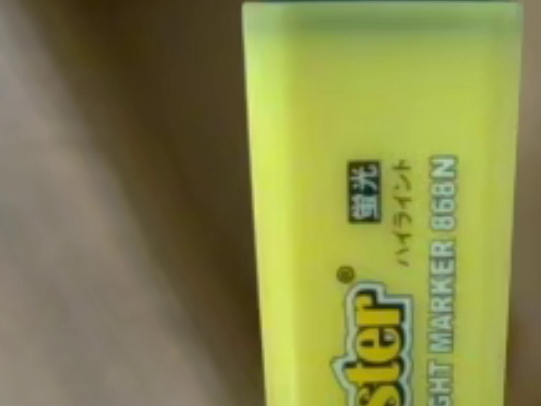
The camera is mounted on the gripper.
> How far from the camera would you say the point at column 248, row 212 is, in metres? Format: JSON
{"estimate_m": 0.291}
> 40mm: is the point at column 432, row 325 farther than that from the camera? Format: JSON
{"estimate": true}
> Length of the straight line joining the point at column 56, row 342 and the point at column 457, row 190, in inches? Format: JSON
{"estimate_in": 9.8}
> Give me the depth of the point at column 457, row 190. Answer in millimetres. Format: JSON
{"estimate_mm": 74}
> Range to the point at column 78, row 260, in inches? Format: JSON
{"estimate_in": 11.7}
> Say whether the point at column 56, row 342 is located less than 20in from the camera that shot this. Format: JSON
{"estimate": true}
